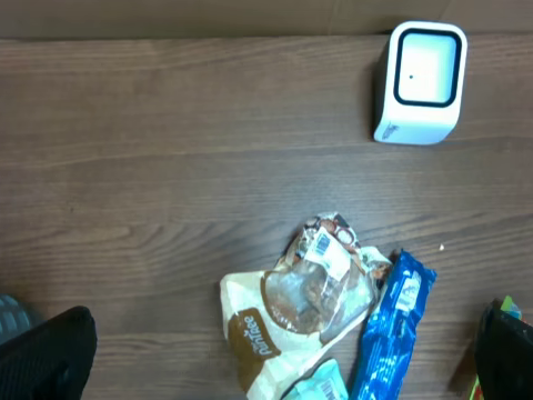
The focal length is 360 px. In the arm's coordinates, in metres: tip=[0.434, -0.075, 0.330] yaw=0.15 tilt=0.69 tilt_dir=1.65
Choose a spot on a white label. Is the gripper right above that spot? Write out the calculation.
White label: at (327, 253)
Going straight down, the gripper lands at: (262, 296)
Error right in the image ~ 0.071 m
Error up in the image ~ 0.046 m
Image right, in the arm's axes = (cos(yaw), sin(yaw)) = (cos(0.15), sin(0.15)) = (0.989, 0.149)
Image up, in the arm's axes = (-sin(yaw), cos(yaw)) = (-0.149, 0.989)
Move = error right * image right + error up * image up = 0.071 * (0.989, 0.149) + 0.046 * (-0.149, 0.989) = (0.063, 0.056) m
New position = tip + move = (0.434, -0.075) + (0.063, 0.056) = (0.497, -0.019) m
Distance to move = sqrt(0.063**2 + 0.056**2) = 0.084 m
Lined up (within 0.02 m)? 0.084 >= 0.02, so no
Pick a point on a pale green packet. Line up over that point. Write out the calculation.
Pale green packet: at (324, 383)
Going straight down, the gripper lands at: (262, 296)
Error right in the image ~ 0.070 m
Error up in the image ~ -0.092 m
Image right, in the arm's axes = (cos(yaw), sin(yaw)) = (cos(0.15), sin(0.15)) = (0.989, 0.149)
Image up, in the arm's axes = (-sin(yaw), cos(yaw)) = (-0.149, 0.989)
Move = error right * image right + error up * image up = 0.070 * (0.989, 0.149) + (-0.092) * (-0.149, 0.989) = (0.083, -0.081) m
New position = tip + move = (0.434, -0.075) + (0.083, -0.081) = (0.517, -0.156) m
Distance to move = sqrt(0.083**2 + (-0.081)**2) = 0.116 m
Lined up before moving (within 0.02 m)? 0.116 >= 0.02, so no
